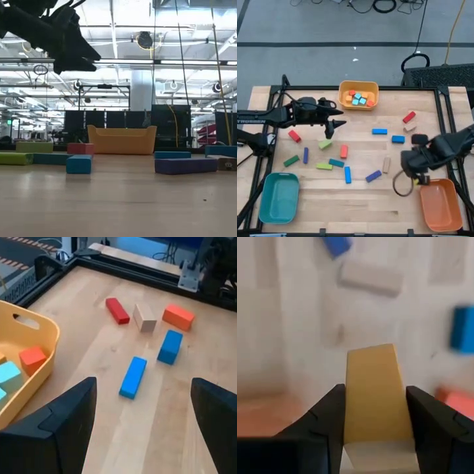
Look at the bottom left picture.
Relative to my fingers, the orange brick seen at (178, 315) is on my right.
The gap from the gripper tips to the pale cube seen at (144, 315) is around 354 mm.
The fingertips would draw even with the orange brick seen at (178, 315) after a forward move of 373 mm.
